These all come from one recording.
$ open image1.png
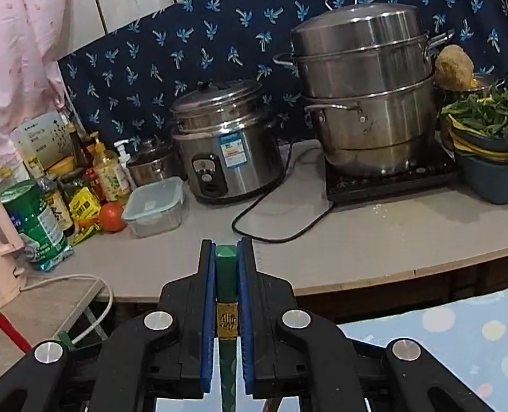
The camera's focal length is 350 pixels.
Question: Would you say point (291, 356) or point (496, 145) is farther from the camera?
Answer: point (496, 145)

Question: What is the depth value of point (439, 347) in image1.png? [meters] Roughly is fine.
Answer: 0.39 m

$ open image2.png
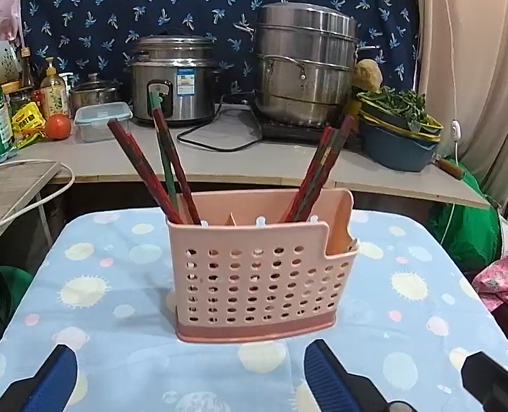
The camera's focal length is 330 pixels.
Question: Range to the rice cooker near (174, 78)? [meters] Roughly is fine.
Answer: 0.81 m

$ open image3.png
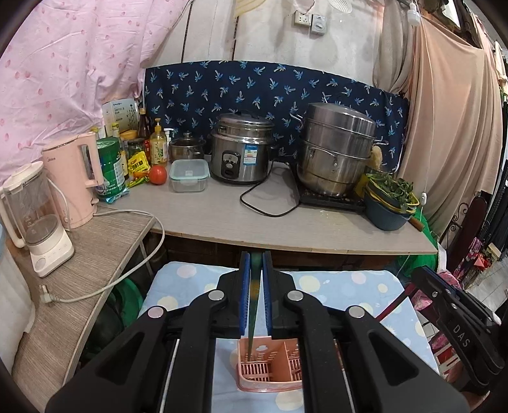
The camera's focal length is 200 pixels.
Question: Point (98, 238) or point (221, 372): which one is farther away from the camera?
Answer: point (98, 238)

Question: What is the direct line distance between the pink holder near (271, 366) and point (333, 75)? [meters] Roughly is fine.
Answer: 1.10 m

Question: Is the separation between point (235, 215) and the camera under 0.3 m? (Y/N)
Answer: N

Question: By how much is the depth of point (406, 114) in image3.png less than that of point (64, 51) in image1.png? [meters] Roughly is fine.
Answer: 0.31 m

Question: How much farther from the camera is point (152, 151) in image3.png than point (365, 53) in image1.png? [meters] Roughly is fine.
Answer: 0.23 m

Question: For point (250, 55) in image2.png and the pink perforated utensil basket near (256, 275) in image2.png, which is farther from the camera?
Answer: point (250, 55) in image2.png

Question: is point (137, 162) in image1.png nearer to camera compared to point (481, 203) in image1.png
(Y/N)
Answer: N

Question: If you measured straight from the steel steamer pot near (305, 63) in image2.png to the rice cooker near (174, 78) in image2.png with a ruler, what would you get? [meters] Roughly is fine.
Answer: 0.34 m

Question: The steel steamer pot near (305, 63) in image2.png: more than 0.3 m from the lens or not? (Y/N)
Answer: Y

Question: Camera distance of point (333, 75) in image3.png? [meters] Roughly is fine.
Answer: 0.75 m

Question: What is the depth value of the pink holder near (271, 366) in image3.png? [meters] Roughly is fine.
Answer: 0.26 m

